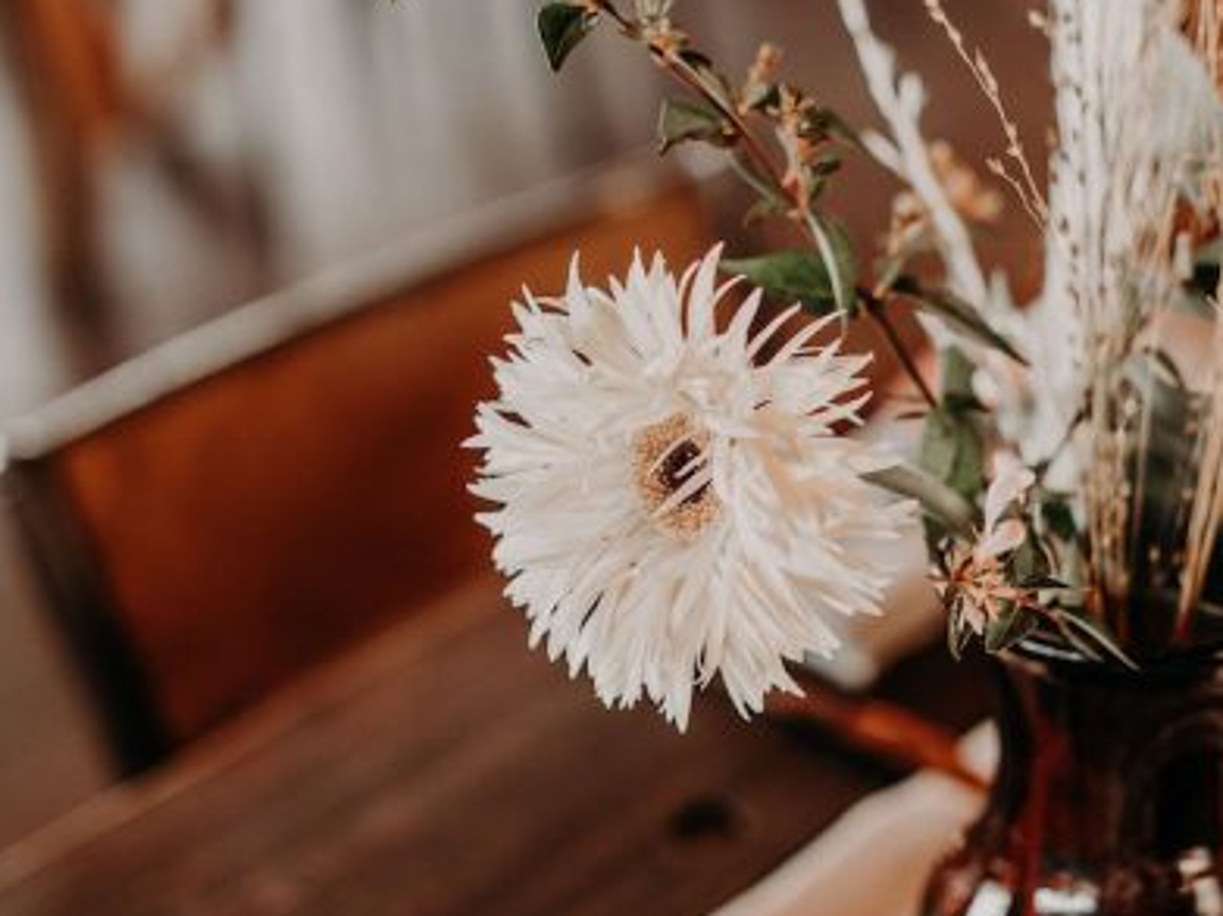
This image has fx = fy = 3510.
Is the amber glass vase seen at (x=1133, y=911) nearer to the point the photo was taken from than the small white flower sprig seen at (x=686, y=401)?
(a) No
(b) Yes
(a)
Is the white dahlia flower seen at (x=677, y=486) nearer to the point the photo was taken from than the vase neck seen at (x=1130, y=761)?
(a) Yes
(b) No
(a)
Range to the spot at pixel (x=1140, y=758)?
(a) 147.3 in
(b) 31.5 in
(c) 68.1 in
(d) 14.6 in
(b)
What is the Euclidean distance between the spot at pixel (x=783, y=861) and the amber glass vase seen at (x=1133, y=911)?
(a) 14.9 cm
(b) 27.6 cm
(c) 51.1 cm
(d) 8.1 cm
(b)
